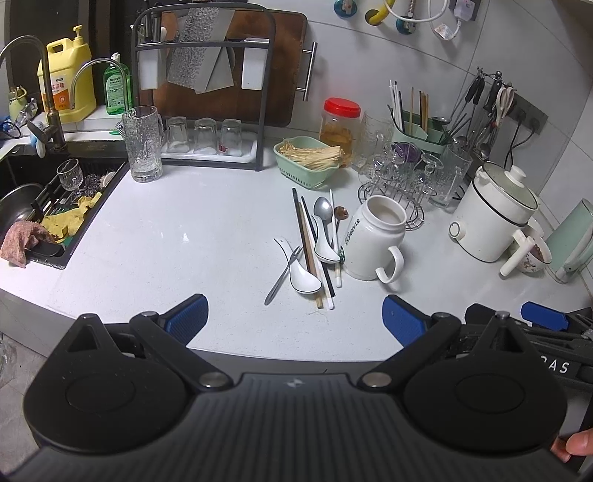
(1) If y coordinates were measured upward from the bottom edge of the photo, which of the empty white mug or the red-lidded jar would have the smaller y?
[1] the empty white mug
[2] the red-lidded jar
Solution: 1
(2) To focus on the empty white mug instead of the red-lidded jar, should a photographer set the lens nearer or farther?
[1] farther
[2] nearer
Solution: 2
